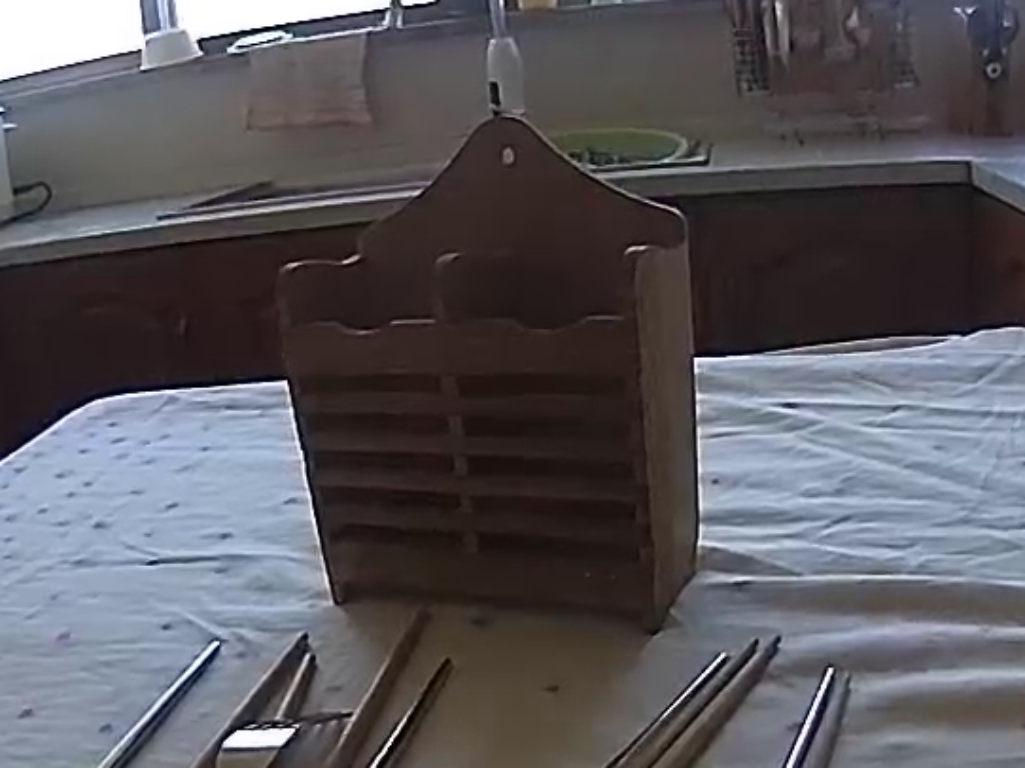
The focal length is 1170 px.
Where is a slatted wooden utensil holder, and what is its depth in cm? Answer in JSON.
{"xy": [488, 373], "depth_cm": 41.6}
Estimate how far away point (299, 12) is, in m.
2.206
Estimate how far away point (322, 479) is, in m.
0.461
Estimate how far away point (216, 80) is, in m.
2.092
